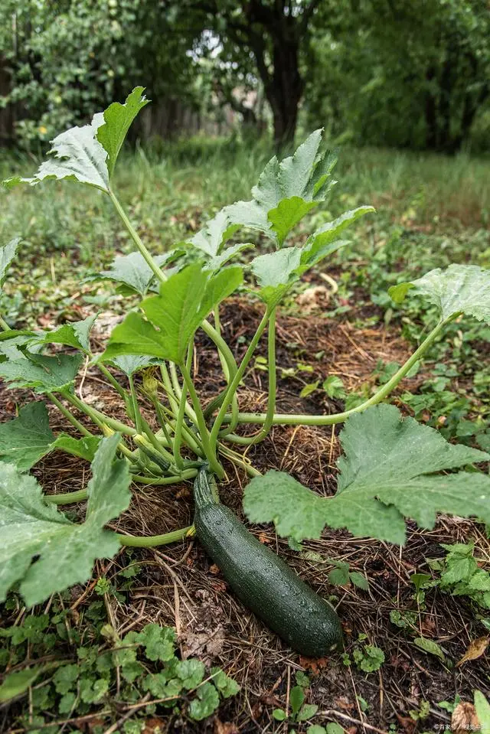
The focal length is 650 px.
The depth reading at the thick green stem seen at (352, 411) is 0.832 m.
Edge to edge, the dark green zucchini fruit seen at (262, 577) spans 0.066 m.
